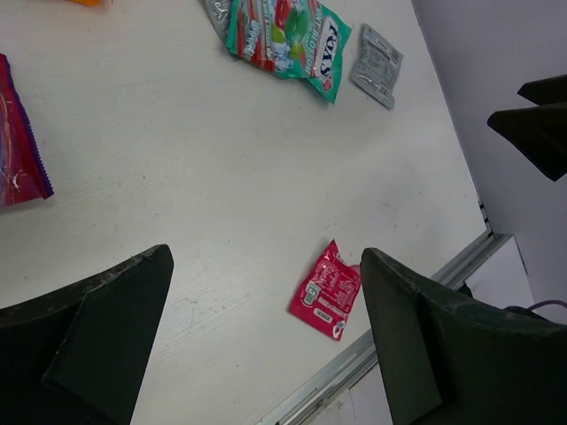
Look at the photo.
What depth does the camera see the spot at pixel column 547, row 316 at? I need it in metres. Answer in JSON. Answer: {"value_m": 0.71}
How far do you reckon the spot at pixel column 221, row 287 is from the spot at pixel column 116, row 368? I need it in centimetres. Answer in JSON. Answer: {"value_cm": 28}
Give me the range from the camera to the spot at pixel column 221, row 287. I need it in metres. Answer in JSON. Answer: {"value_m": 0.37}
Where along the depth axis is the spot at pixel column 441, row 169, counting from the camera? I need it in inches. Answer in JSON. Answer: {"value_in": 23}
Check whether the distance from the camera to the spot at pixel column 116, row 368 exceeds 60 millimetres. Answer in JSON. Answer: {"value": true}
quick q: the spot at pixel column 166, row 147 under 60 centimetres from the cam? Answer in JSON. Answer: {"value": true}
